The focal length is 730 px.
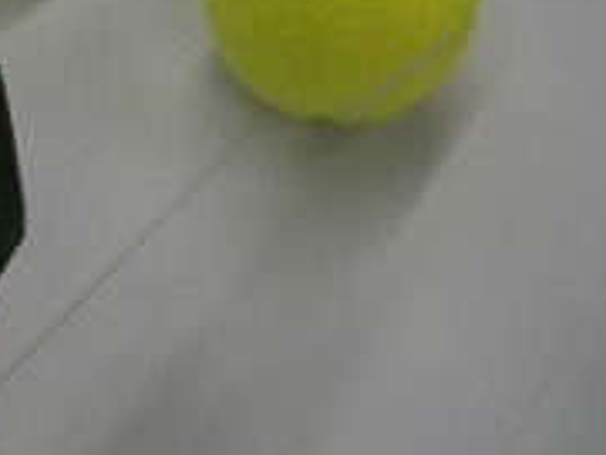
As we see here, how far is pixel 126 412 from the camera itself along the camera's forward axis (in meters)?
0.15

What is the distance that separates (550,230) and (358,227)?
4.9cm

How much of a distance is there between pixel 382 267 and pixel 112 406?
6.8cm

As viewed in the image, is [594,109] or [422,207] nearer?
[422,207]

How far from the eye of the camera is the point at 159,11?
0.655ft

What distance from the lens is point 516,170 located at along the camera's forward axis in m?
0.19

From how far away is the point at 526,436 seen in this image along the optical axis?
0.16 metres

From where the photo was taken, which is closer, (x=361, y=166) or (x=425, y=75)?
(x=425, y=75)

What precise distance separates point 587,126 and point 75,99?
138mm

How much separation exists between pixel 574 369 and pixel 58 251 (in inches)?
4.75

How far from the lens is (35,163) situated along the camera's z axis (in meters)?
0.17

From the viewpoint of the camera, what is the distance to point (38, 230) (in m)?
0.17

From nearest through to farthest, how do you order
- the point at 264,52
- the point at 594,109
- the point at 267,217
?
the point at 264,52 → the point at 267,217 → the point at 594,109

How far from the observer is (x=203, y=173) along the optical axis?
0.18 meters

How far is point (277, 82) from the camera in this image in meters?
0.16

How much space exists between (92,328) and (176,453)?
1.27 inches

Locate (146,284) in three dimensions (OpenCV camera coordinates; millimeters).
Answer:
(-35, 13, 166)

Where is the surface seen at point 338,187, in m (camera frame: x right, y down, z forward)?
(0.009, -0.010, 0.183)

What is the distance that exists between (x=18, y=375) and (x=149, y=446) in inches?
1.23

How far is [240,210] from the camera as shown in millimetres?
177

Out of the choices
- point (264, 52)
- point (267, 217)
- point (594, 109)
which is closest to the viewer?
point (264, 52)

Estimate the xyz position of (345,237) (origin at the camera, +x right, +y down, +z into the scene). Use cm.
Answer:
(1.0, 0.2, 17.7)

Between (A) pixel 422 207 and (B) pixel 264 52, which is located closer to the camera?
(B) pixel 264 52
